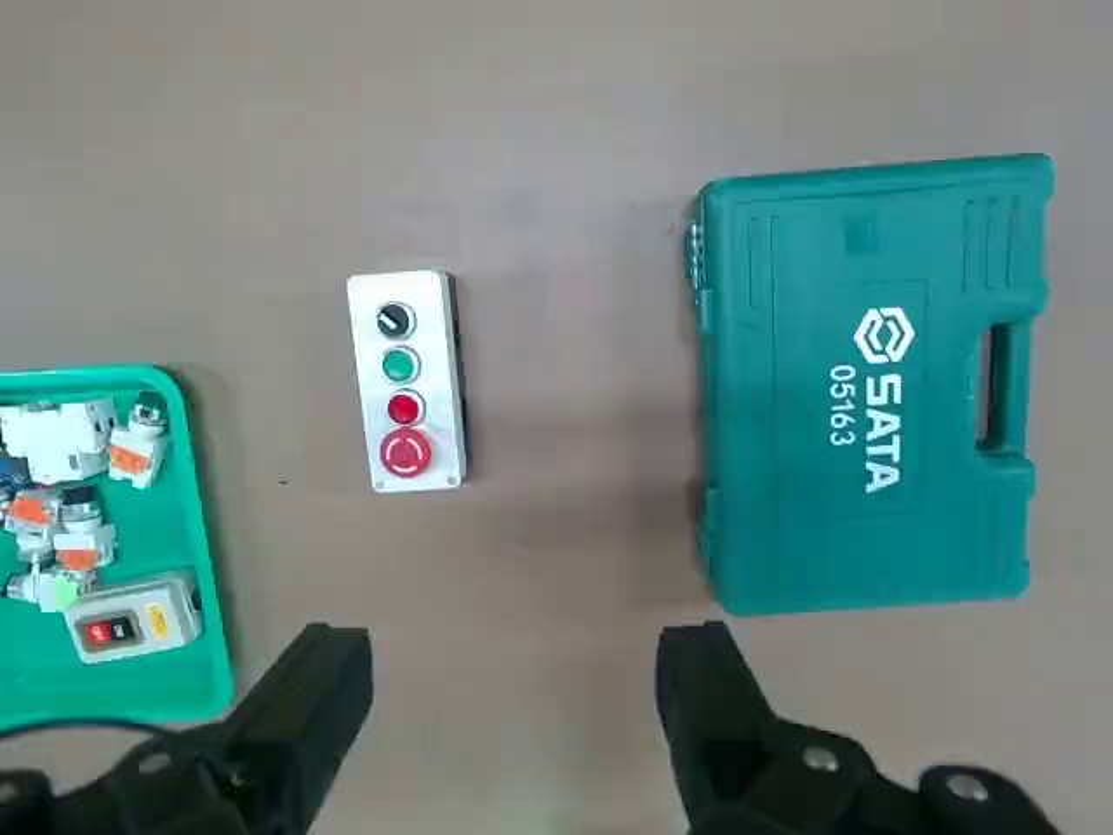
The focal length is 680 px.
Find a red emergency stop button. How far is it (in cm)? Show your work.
Location: (404, 453)
Opposite edges: (388, 470), (425, 433)
Size in the image = sqrt((425 - 388)^2 + (470 - 433)^2) = 52 px
Real size ≈ 3.9 cm
Distance = focal length * real size / size in the image = 680 * 3.9 / 52 = 51.0 cm
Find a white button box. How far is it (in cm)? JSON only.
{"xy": [404, 381], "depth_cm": 50.8}
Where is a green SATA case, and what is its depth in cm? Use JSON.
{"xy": [870, 385], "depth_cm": 50.9}
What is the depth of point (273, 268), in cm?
56.8
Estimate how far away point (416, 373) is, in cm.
50.8
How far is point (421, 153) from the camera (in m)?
0.55
